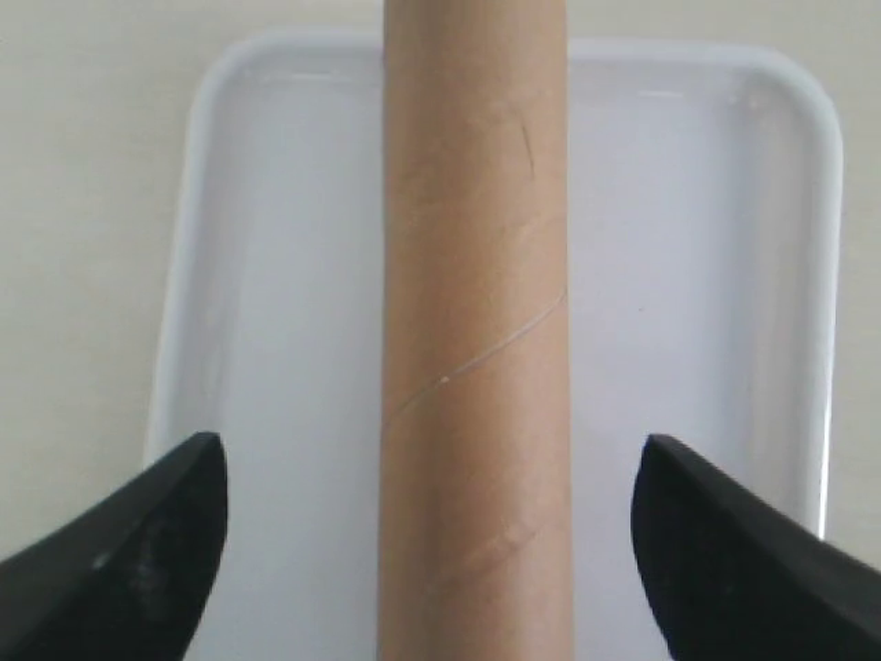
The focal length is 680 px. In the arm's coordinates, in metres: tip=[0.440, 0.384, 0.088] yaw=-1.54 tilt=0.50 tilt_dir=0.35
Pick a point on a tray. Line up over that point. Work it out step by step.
Tray: at (705, 171)
Spot straight below the gripper: (459, 459)
Error right in the image ≈ 0.067 m
Error up in the image ≈ 0.082 m
Image right, in the arm's axes = (cos(yaw), sin(yaw)) = (cos(-1.54), sin(-1.54)) = (0.031, -1.000)
Image up, in the arm's axes = (-sin(yaw), cos(yaw)) = (1.000, 0.031)
Move = error right × image right + error up × image up = 0.067 × (0.031, -1.000) + 0.082 × (1.000, 0.031) = (0.084, -0.064) m
Goal = tip + move = (0.440, 0.384) + (0.084, -0.064) = (0.524, 0.320) m
Distance to move = √(0.084² + (-0.064)²) = 0.106 m
Already lined up (within 0.02 m)? 0.106 ≥ 0.02, so no
